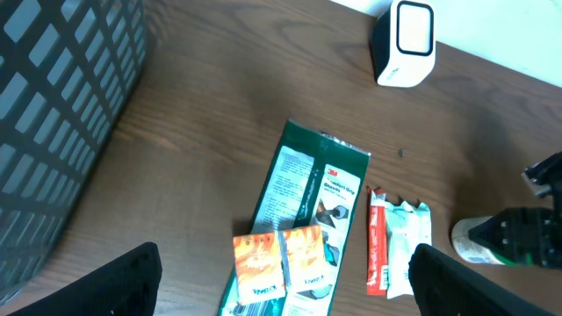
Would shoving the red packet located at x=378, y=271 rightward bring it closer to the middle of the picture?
No.
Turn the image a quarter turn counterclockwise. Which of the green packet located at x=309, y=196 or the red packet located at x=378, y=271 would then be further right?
The red packet.
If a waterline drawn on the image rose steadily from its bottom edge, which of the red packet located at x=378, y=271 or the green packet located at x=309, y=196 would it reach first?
The red packet.
